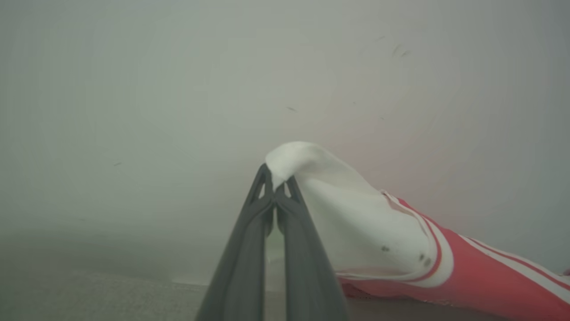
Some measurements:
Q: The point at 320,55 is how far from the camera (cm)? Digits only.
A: 25.6
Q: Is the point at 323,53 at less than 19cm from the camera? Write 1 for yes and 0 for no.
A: 0
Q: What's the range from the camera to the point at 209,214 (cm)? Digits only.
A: 33.6
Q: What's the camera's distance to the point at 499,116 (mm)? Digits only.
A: 289
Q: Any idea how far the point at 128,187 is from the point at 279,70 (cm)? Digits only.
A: 27.6
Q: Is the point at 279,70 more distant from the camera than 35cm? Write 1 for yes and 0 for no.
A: 0
